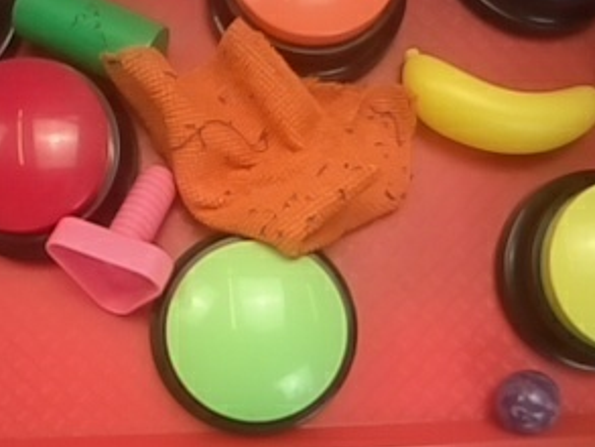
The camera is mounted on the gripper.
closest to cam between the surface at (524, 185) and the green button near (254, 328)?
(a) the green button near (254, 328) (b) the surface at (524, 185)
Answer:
a
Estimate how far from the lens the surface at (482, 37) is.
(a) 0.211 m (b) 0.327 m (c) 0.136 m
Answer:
b
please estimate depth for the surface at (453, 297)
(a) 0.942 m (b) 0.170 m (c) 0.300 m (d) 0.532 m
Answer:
c
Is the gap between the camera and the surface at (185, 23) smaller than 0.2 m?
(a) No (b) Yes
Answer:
a
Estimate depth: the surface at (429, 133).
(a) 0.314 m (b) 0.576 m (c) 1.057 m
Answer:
a
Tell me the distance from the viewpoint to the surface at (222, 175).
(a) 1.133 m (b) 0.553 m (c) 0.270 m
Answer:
c
